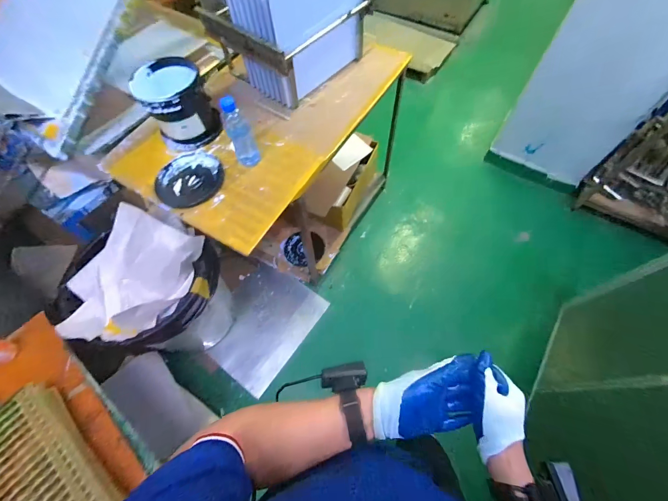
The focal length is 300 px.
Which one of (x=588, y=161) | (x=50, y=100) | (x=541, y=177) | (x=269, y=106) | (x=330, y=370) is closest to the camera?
(x=330, y=370)

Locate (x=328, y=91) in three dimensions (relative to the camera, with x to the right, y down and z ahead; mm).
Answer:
(-20, -572, 1066)

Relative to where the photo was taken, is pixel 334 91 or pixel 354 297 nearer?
pixel 334 91

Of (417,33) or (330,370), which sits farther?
(417,33)

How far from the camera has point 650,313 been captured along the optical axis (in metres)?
0.999

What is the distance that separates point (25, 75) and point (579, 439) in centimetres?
248.8

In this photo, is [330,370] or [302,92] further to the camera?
[302,92]

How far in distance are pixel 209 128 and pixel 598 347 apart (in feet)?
5.522

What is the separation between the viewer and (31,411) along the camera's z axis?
2.440 feet

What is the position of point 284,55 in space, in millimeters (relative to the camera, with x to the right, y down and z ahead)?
(-149, -583, 888)

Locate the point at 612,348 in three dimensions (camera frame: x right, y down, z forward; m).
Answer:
(1.060, 0.374, 1.130)

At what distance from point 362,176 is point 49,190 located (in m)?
1.316

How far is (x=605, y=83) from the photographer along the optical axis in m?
1.431

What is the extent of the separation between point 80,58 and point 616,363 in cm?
248.0

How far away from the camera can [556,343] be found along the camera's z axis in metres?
1.352

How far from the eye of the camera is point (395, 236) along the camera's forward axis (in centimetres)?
180.7

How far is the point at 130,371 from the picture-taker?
4.134ft

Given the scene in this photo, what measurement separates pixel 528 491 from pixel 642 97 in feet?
6.031

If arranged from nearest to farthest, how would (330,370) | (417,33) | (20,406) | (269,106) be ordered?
(330,370) < (20,406) < (269,106) < (417,33)

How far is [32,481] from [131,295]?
52.0cm

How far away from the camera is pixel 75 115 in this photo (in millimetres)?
924

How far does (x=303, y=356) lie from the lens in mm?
1501

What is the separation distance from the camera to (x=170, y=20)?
155.7 centimetres
